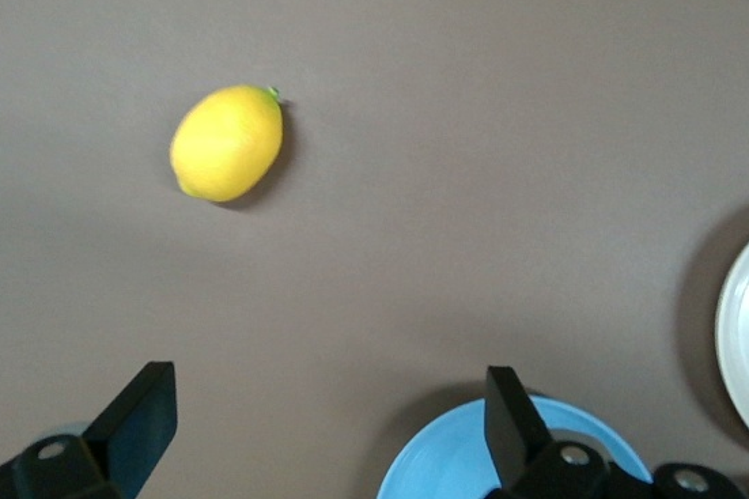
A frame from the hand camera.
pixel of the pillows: can't see any pillows
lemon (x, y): (227, 144)
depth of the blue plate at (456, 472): 37 cm
